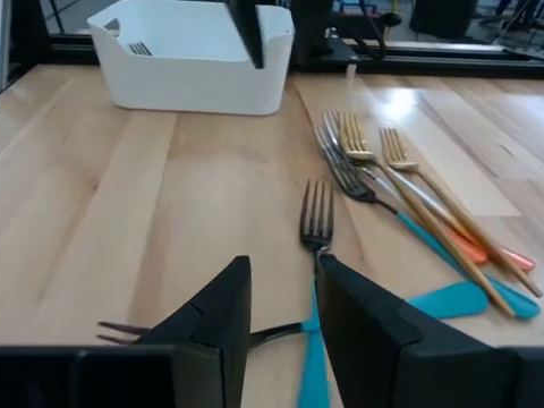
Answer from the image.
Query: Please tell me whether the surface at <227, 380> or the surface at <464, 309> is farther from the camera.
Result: The surface at <464, 309>.
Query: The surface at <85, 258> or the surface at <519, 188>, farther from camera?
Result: The surface at <519, 188>.
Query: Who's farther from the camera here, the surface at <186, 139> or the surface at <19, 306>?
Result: The surface at <186, 139>.
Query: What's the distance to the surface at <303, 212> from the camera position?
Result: ~26.1 centimeters.
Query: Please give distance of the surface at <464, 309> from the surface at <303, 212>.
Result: ~11.3 centimeters.
